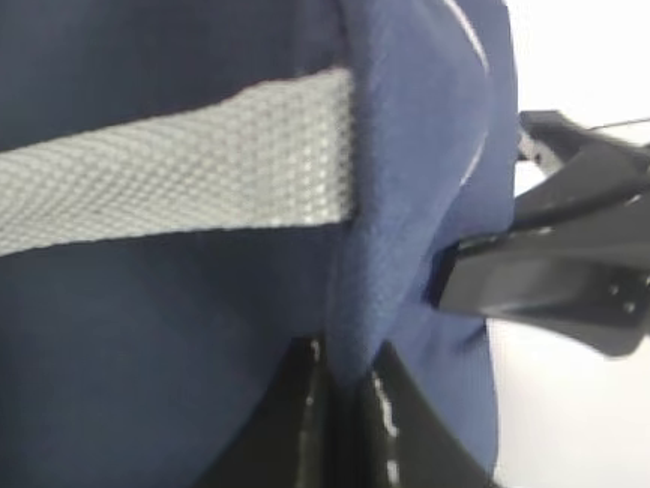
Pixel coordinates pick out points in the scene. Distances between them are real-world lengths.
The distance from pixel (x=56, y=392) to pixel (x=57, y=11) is 6.5 cm.
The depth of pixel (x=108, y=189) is 10.4 cm.
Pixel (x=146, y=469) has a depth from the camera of 13.4 cm.
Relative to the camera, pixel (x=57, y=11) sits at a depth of 11.9 cm.
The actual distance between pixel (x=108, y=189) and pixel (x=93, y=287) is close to 2.7 cm.
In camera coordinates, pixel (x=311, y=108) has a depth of 9.7 cm.
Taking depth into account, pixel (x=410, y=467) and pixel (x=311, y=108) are 4.6 cm apart.
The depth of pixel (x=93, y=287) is 12.5 cm.
